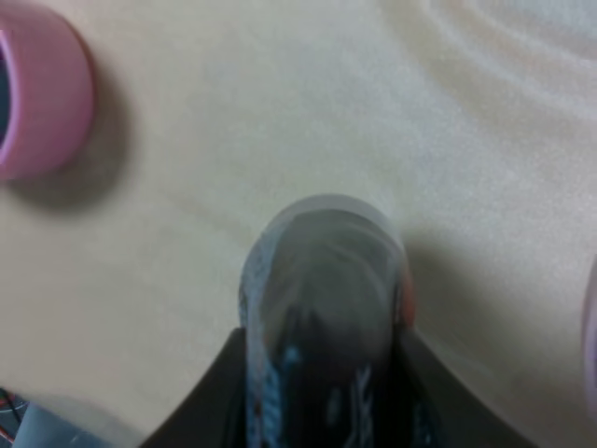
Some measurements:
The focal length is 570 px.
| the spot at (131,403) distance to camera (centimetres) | 30 |
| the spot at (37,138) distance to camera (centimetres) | 23 |
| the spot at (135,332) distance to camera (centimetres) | 29 |
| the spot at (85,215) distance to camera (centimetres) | 28 |
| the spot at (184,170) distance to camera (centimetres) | 26 |
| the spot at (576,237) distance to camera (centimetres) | 23 |
